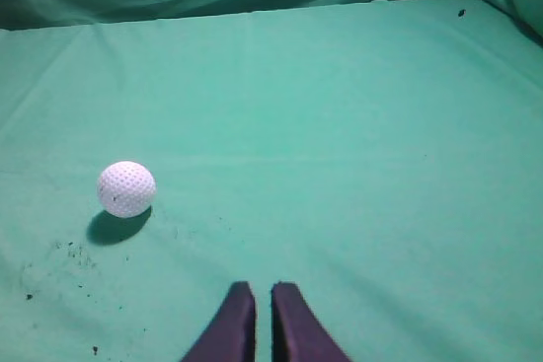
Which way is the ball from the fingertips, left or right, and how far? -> 8.3 cm left
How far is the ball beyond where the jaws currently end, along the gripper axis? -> 19.3 cm
